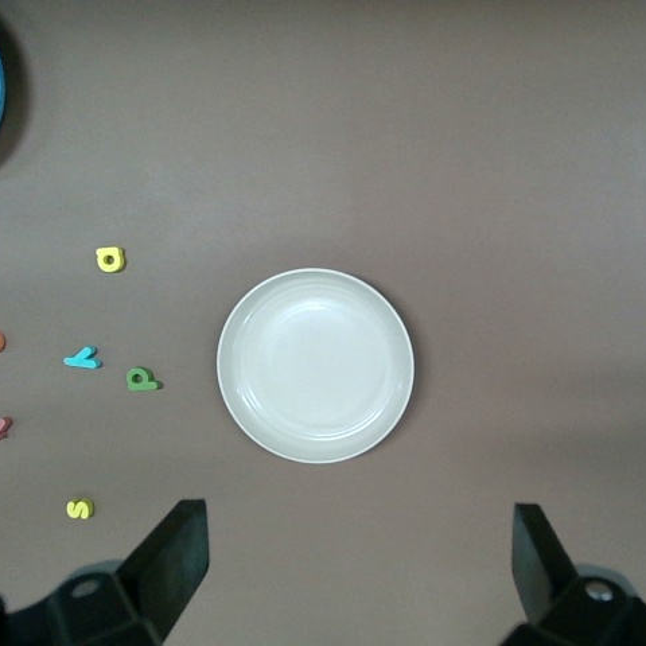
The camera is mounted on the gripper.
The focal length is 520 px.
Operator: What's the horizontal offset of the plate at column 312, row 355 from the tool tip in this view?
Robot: 75 mm to the left
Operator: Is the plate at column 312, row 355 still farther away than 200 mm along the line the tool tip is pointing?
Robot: yes
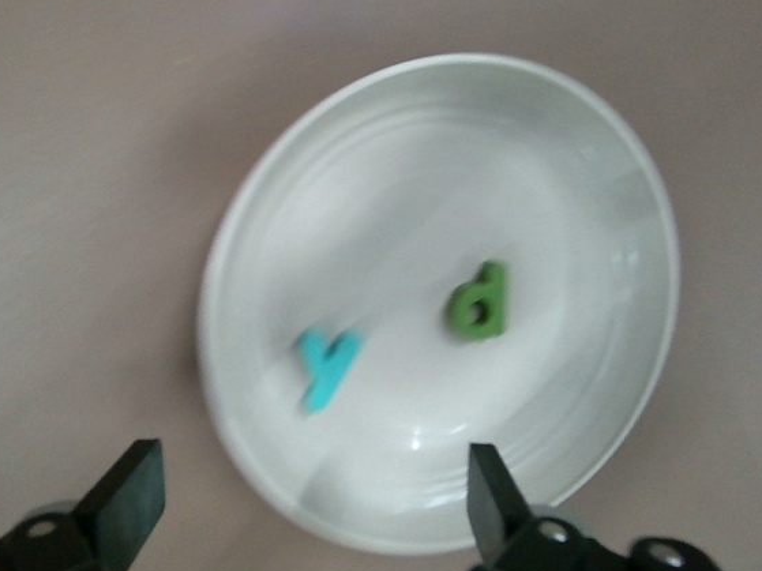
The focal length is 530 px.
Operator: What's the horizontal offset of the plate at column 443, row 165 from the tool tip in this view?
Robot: 47 mm to the right
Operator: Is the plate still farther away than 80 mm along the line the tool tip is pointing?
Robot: no
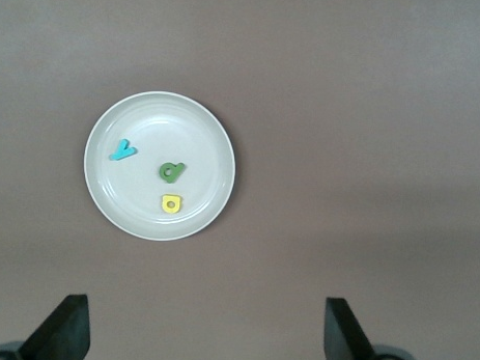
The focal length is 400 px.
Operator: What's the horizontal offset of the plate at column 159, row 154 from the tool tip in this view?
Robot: 90 mm to the left
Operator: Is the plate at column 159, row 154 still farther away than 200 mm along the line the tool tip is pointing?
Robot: yes
